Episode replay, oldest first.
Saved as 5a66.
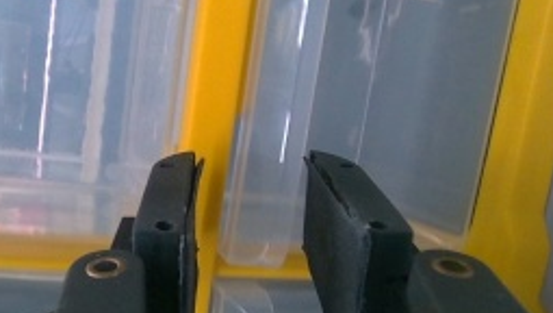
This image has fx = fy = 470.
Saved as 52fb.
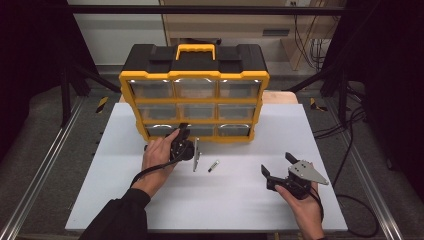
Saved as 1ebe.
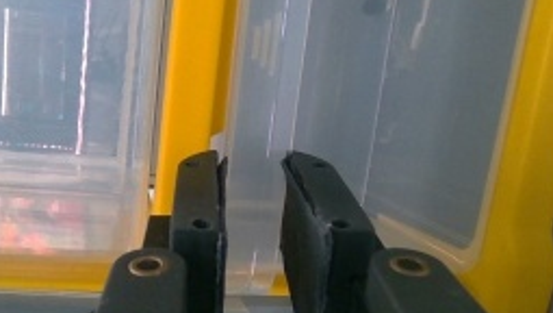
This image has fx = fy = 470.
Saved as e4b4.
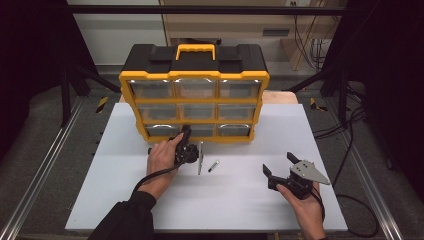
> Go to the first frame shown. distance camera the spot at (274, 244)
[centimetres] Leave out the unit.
11.8
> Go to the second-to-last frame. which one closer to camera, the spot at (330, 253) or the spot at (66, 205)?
spot at (330, 253)
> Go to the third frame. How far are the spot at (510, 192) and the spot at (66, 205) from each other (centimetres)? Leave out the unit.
14.3
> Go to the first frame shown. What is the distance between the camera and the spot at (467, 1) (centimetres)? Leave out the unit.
14.6
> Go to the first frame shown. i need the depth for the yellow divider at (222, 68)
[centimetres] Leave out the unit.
11.1
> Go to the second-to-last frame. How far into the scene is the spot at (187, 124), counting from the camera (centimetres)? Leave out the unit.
9.8
